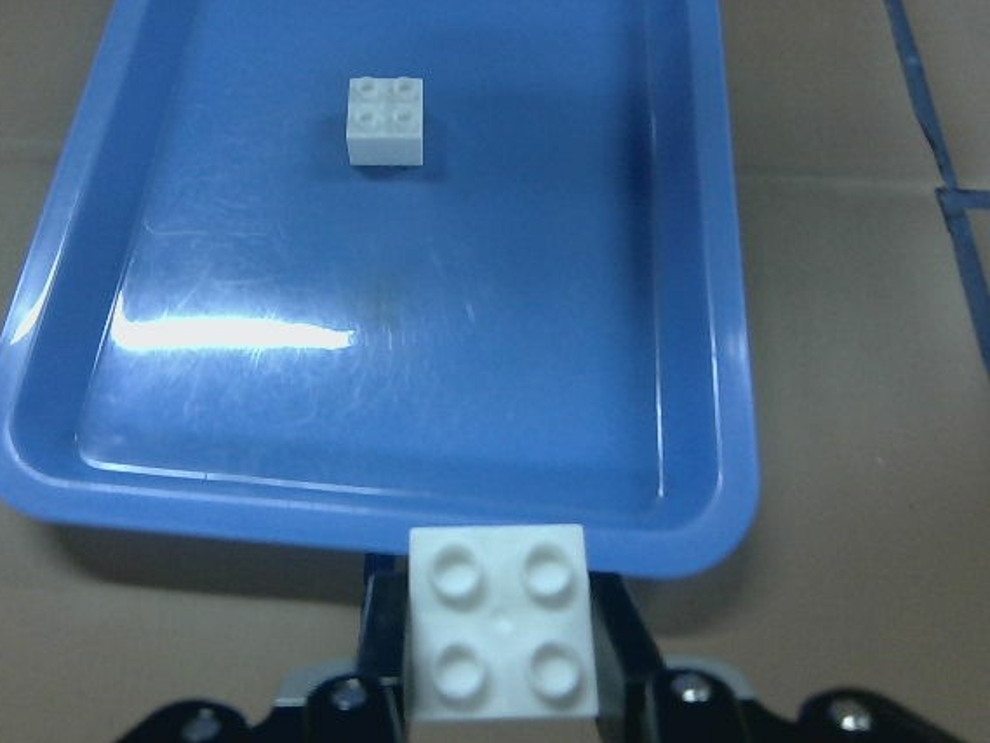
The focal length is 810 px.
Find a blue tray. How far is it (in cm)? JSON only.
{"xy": [268, 340], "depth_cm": 31.8}
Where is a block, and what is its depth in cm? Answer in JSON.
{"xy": [500, 601], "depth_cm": 14.2}
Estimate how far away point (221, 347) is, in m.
0.316
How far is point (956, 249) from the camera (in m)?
0.340
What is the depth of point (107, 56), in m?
0.341
